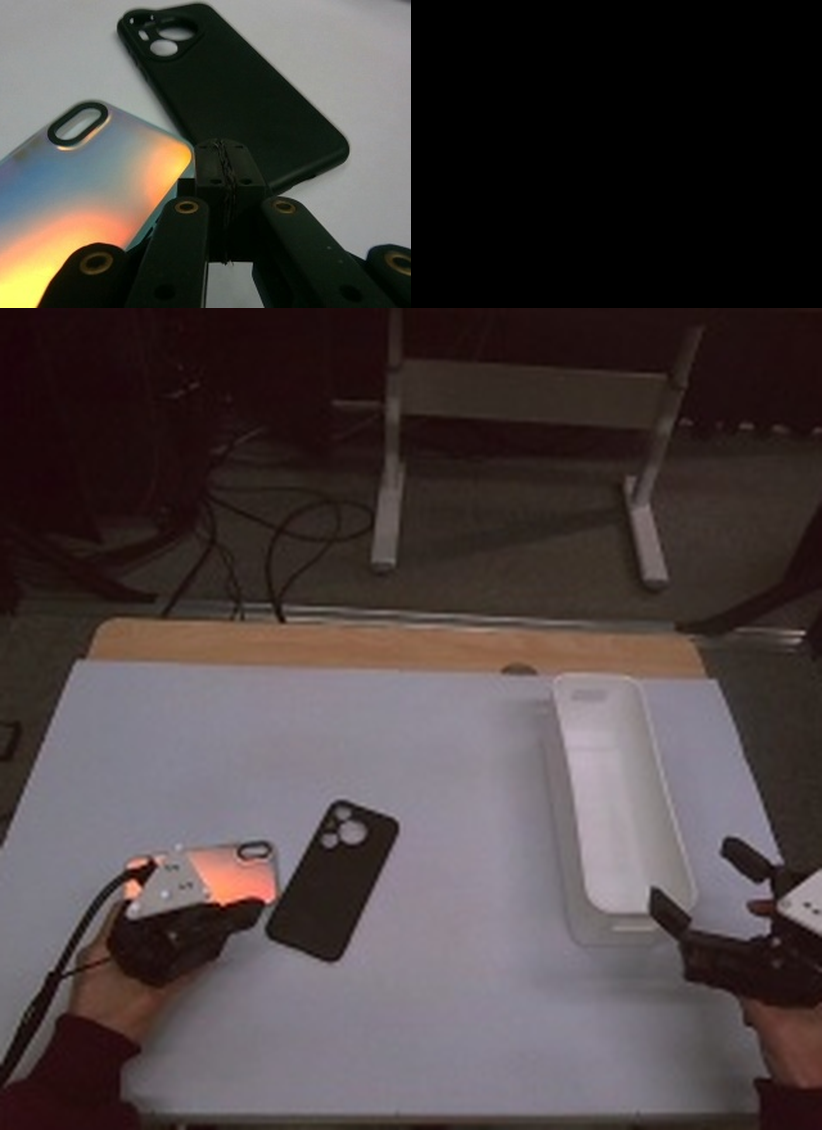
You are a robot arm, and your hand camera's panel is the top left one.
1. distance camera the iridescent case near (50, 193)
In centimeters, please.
Roughly 12.2 centimeters.
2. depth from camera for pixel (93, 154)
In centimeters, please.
The camera is 13.6 centimeters from pixel (93, 154).
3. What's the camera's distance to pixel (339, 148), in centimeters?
14.3 centimeters, roughly.
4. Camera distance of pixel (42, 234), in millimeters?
I'd estimate 111 millimeters.
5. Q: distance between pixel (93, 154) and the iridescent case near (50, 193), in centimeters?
About 2.6 centimeters, straight-line.
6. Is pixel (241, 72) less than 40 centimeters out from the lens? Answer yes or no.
Yes
